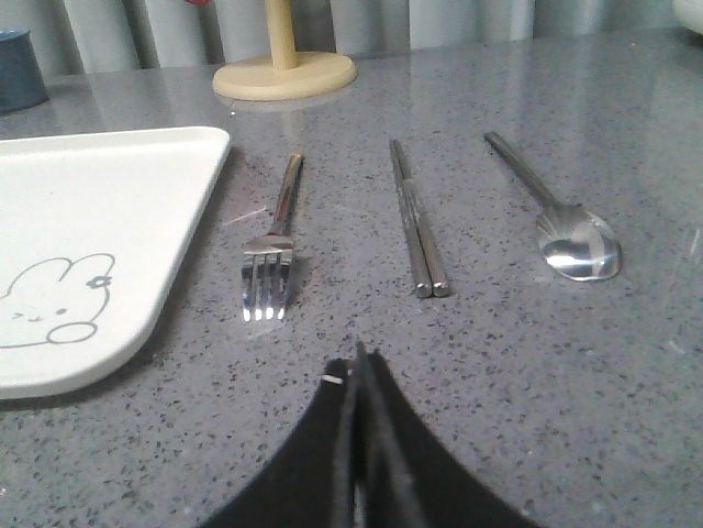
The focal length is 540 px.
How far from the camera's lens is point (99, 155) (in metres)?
0.410

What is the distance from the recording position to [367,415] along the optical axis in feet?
0.293

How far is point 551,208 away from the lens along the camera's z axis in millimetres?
279

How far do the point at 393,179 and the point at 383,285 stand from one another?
0.114 meters

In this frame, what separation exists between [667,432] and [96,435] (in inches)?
7.40

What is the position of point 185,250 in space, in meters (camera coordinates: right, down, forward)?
(-0.082, -0.001, 0.271)

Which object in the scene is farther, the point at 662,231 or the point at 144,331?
the point at 662,231

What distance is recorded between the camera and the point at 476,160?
360 millimetres

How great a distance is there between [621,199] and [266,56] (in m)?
0.444

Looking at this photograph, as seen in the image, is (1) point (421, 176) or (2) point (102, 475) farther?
(1) point (421, 176)

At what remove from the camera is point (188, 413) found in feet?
0.633

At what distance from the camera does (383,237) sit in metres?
0.286

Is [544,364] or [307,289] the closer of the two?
[544,364]

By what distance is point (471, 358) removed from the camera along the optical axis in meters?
0.205

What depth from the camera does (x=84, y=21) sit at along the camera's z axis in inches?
25.03

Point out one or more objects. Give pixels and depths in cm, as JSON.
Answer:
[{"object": "oval-bowled spoon", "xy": [557, 218], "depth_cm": 27.3}, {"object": "smooth cream tray", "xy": [99, 188], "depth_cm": 36.0}, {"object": "paired straight chopsticks", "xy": [415, 224], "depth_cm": 29.0}, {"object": "four-tined fork", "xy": [274, 244], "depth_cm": 25.2}]

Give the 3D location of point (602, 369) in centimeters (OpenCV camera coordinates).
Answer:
(9.2, 4.2, 19.6)

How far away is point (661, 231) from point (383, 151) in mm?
184
